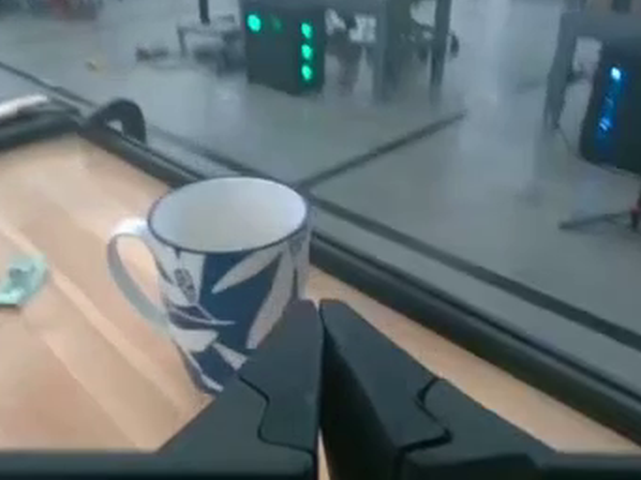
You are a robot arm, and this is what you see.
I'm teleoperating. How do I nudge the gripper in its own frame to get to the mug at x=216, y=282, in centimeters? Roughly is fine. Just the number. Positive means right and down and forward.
[-3, 7, 17]
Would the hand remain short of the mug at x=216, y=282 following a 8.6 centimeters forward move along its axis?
Yes.
